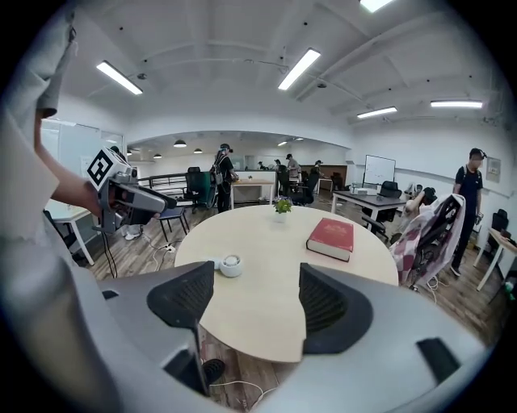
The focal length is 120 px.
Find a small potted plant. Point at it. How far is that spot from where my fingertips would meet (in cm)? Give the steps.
Where the fingertips would meet: at (252, 261), depth ≈ 10.7 cm
Small potted plant: at (283, 206), depth ≈ 68.4 cm
Ahead = object depth − fingertip depth = 68.4 − 10.7 = 57.7 cm
Right of the fingertips ≈ 14.1 cm
Down from the fingertips ≈ -3.7 cm
Distance = √(ahead² + right² + down²) = √(57.7² + 14.1² + (-3.7)²) = 59.5 cm
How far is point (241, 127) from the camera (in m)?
3.138
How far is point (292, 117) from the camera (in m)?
3.438
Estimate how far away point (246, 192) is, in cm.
363.5
